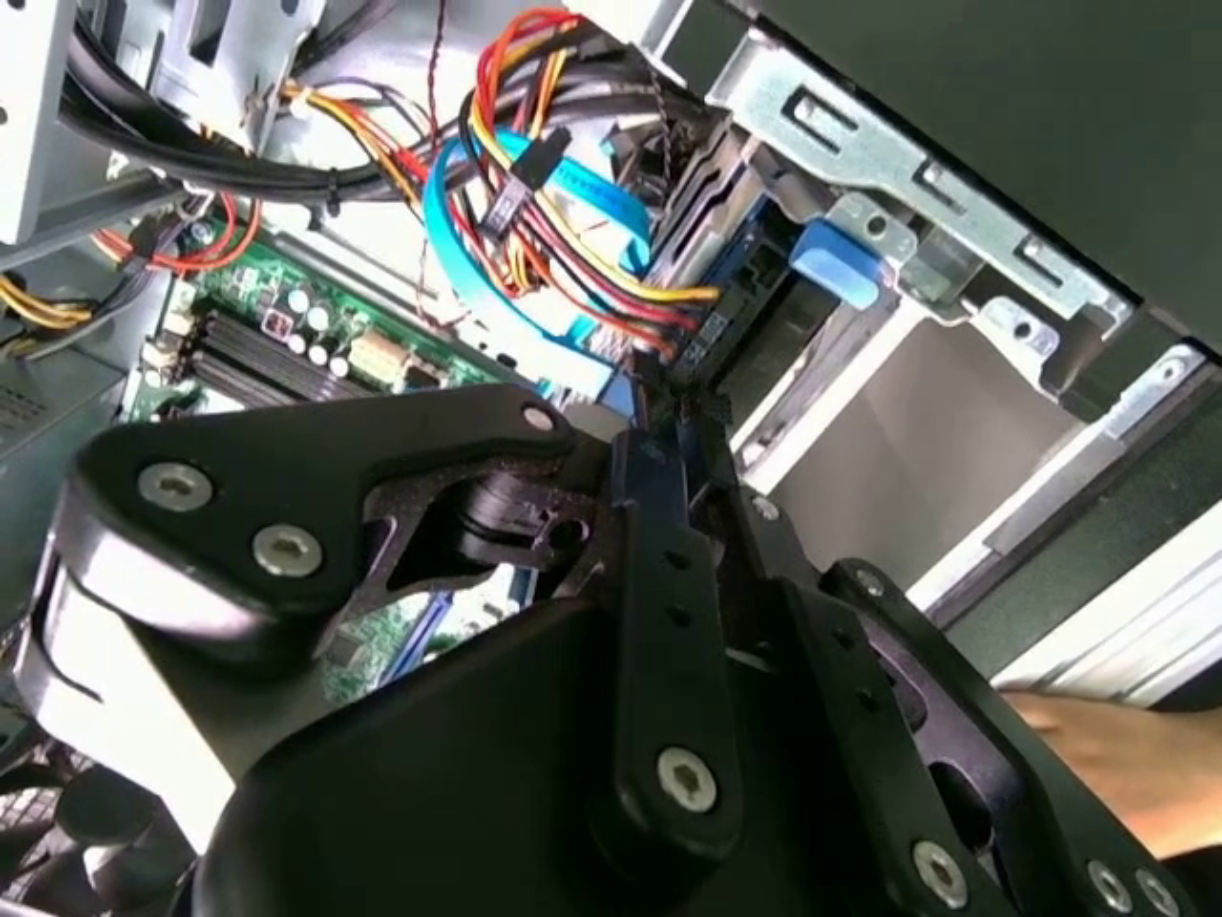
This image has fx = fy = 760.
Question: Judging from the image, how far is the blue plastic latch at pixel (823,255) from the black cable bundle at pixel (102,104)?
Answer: Best guess: 17.4 centimeters.

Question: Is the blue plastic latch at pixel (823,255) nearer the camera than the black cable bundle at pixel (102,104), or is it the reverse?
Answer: The blue plastic latch sits closer.

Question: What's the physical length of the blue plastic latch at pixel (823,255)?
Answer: Estimated 1.8 centimeters.

